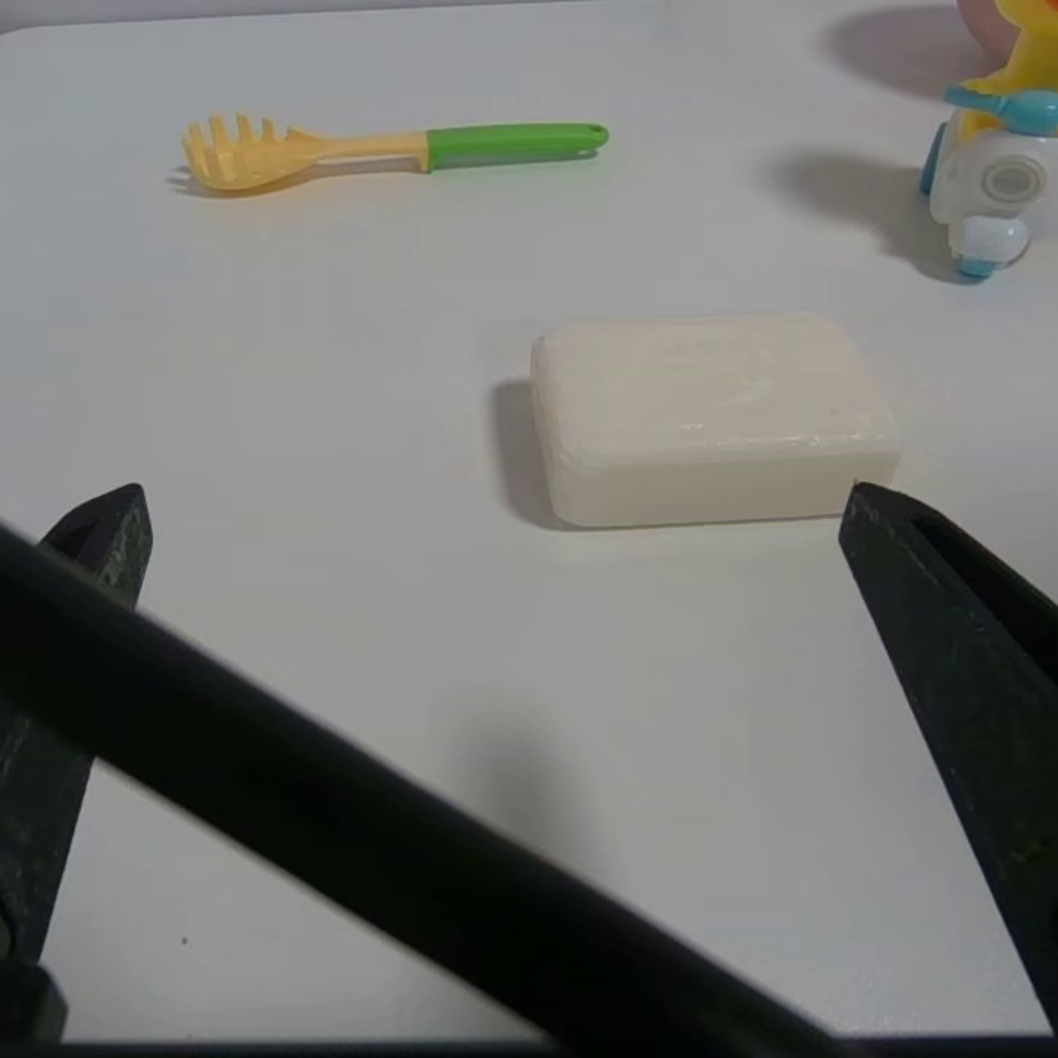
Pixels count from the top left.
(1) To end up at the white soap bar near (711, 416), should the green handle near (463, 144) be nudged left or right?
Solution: right
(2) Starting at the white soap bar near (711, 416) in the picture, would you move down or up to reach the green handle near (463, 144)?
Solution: up
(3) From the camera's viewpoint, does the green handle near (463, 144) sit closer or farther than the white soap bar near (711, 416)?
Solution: farther
